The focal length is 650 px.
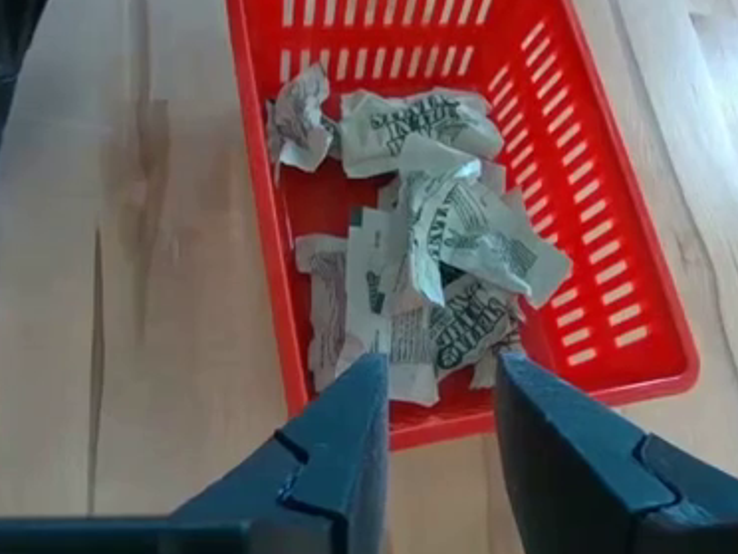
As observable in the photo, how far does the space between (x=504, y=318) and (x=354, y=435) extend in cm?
13.0

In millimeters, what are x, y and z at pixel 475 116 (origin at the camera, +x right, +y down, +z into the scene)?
(36, -54, 216)

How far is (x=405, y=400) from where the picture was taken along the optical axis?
0.617 ft

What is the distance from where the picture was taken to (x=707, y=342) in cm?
24.4

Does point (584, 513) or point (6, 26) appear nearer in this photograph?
point (584, 513)

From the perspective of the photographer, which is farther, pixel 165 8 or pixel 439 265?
pixel 165 8

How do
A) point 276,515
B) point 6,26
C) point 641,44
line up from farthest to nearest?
point 641,44 > point 6,26 > point 276,515

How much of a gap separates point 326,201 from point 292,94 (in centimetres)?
3.9

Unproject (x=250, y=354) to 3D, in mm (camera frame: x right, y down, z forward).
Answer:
(-38, 25, 210)

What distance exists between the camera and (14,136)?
221 mm

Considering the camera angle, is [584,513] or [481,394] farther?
[481,394]

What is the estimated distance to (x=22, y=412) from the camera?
0.629 feet

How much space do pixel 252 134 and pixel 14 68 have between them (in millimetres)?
84

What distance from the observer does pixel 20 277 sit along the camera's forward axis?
0.205 m

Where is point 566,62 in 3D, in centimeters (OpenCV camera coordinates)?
(6.6, -7.1, 21.3)

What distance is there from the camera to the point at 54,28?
239 millimetres

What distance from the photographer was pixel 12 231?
0.688ft

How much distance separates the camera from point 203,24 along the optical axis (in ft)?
0.824

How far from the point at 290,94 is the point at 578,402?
176mm

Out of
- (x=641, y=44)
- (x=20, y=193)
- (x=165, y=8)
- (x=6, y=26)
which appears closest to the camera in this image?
(x=6, y=26)

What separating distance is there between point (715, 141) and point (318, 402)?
0.263 meters

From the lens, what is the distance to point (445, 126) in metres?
0.218

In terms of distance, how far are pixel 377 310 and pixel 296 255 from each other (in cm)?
3.6
